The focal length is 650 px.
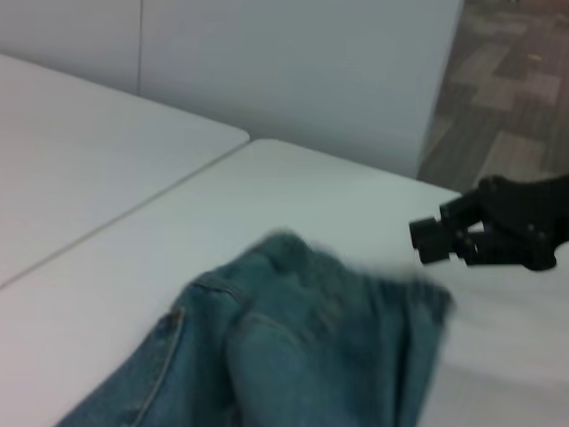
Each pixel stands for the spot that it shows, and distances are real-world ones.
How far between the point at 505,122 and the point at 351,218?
276.2cm

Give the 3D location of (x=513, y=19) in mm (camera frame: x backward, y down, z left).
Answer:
(-5755, -1679, -1979)

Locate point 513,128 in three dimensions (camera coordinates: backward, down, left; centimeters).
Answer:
(-312.1, -39.8, -107.4)

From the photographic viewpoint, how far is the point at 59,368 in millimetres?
409

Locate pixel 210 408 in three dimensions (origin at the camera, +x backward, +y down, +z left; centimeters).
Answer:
(-37.6, 11.1, 4.2)

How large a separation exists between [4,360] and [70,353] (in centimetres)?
3.9

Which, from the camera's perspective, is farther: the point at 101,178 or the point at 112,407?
the point at 101,178

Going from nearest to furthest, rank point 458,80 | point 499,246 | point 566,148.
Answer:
point 499,246 → point 566,148 → point 458,80

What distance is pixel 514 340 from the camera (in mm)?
509

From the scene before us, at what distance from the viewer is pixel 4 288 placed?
0.47 meters

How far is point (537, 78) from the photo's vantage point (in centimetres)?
410.0

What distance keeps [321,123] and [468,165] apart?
6.288 feet

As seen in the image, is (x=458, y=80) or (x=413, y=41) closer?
(x=413, y=41)

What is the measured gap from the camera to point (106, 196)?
24.39 inches

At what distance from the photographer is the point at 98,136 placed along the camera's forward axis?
74.6cm

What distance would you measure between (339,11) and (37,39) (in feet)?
1.48

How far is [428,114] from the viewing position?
77.4 centimetres

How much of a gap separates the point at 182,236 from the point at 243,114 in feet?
1.07

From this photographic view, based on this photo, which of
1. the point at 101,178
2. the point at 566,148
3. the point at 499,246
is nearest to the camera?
the point at 499,246

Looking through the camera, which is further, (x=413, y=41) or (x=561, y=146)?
(x=561, y=146)

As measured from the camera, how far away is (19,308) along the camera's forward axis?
0.45m

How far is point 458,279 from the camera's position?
578 mm

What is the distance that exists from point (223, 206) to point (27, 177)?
19.0cm
